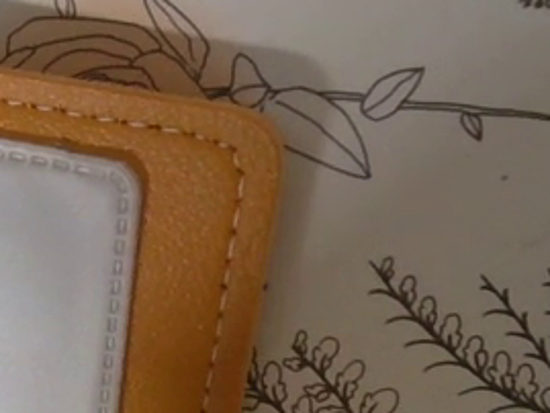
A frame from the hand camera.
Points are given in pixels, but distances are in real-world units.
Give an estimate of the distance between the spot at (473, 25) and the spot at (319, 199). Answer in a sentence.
A straight line from the spot at (473, 25) to the spot at (319, 199) would be 21 mm long.
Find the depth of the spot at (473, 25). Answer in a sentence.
The depth of the spot at (473, 25) is 74 mm.
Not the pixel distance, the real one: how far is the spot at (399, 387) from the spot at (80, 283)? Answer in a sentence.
The distance from the spot at (399, 387) to the spot at (80, 283) is 34 mm.
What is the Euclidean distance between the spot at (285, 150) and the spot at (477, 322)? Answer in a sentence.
The vector from the spot at (285, 150) to the spot at (477, 322) has a length of 25 mm.
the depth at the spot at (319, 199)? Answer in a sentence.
From the look of it, the spot at (319, 199) is 80 mm from the camera.
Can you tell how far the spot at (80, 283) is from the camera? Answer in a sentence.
Relative to the camera, the spot at (80, 283) sits at a depth of 79 mm.
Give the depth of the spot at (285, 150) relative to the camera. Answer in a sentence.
The spot at (285, 150) sits 79 mm from the camera.
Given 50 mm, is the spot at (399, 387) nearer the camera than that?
nope
